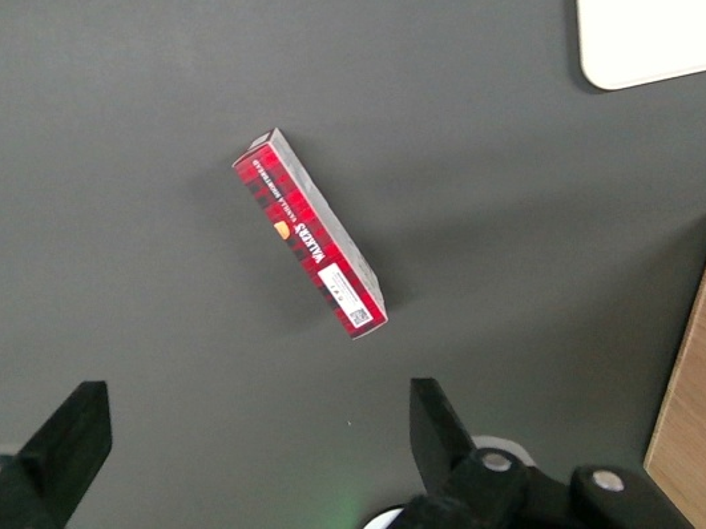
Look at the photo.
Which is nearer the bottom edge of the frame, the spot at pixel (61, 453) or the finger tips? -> The spot at pixel (61, 453).
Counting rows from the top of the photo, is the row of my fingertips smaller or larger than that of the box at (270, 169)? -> Larger.
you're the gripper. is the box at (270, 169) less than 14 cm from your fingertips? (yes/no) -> No.
